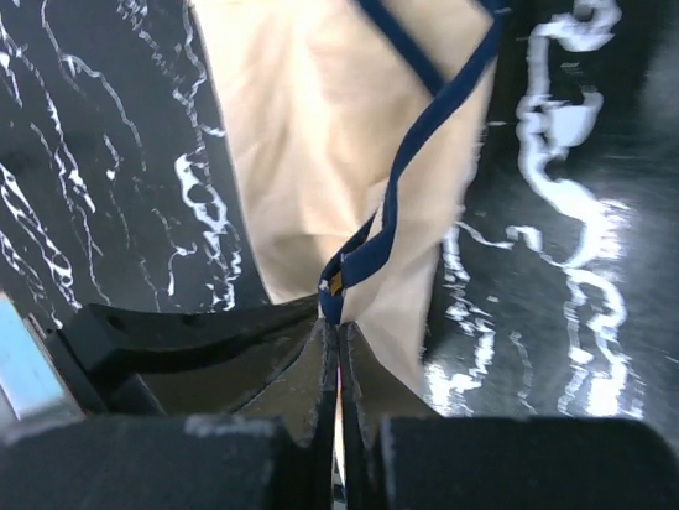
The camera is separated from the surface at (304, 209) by 20.9 centimeters.
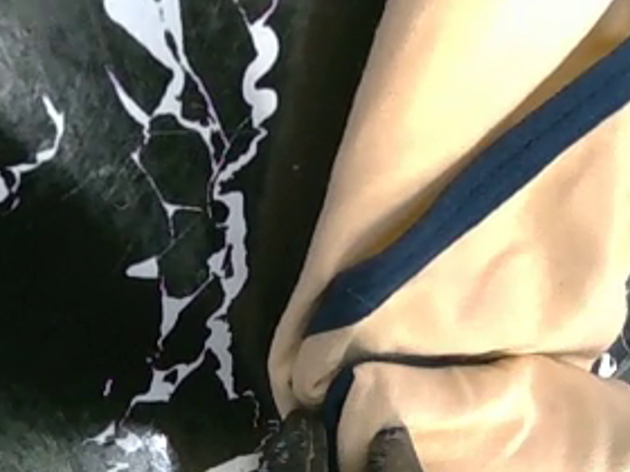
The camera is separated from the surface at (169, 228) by 11.7 centimeters.
